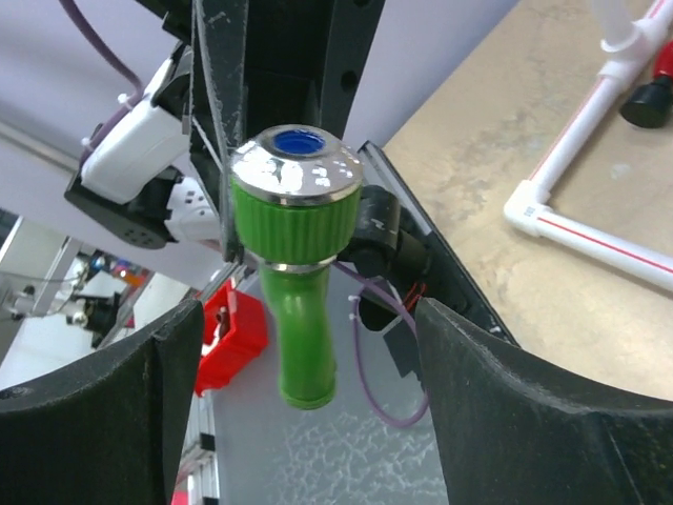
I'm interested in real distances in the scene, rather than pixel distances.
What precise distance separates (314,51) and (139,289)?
4.712 ft

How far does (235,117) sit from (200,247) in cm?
82.8

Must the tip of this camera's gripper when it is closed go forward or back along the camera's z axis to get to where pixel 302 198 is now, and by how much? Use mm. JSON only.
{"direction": "back", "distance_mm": 28}

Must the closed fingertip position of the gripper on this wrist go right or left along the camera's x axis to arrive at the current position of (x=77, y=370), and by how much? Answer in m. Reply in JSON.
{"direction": "left", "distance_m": 0.041}

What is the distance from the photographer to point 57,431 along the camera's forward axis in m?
0.061

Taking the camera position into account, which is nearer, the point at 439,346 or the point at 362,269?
the point at 439,346

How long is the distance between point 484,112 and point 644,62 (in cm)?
19.3

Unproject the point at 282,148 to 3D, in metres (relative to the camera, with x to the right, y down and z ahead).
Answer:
(-0.015, -0.029, 0.127)

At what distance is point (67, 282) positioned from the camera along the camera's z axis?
1089 mm

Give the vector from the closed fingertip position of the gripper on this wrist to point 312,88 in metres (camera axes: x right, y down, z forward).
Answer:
(-0.002, -0.093, 0.062)

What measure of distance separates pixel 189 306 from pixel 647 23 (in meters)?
0.542

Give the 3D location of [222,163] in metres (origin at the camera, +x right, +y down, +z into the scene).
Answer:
(-0.047, -0.037, 0.187)

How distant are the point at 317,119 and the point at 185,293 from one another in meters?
1.050

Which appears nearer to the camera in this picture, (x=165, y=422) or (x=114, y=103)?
(x=165, y=422)

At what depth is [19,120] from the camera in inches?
24.81

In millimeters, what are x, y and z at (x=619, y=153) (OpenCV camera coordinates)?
(282, -99, 466)

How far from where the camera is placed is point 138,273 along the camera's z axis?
1441mm

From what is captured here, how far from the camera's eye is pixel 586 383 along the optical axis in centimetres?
8.3

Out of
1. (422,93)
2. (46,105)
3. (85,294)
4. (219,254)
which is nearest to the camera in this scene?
(46,105)

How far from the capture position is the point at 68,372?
8.3 centimetres

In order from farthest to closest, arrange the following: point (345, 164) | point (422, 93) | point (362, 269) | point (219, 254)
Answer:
point (219, 254) > point (422, 93) > point (362, 269) > point (345, 164)

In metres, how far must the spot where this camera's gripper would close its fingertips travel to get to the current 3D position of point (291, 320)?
0.008

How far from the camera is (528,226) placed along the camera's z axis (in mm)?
478

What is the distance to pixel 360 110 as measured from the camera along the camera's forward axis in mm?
760

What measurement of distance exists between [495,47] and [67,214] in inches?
31.38

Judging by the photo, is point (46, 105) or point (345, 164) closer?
point (345, 164)

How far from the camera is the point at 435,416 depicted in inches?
4.91
